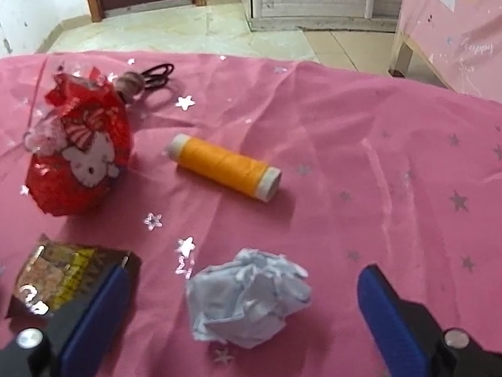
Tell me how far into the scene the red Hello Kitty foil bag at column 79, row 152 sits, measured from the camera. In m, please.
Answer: About 0.144 m
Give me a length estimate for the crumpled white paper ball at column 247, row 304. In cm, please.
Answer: About 4.7 cm
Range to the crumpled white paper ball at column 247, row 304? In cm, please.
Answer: About 10.7 cm
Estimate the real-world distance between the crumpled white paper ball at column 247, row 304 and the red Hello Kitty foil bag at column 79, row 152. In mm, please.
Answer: About 100 mm
